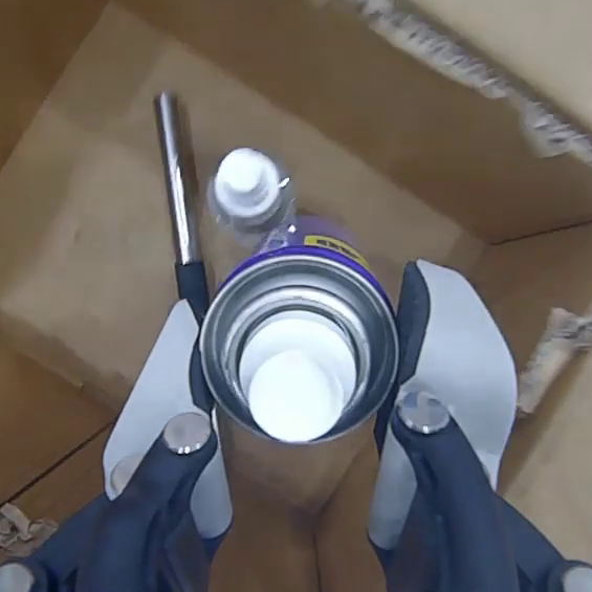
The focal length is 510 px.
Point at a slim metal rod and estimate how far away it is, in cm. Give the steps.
Pixel: (179, 165)
Endpoints: (167, 91), (192, 262)
Size in the image = sqrt((192 - 167)^2 + (262 - 91)^2) = 173 px
Physical size ≈ 10.4 cm
Depth = focal length * physical size / size in the image = 510 * 10.4 / 173 = 30.7 cm
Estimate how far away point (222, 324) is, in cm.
9.9
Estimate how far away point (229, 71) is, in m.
0.311
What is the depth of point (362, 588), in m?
0.214
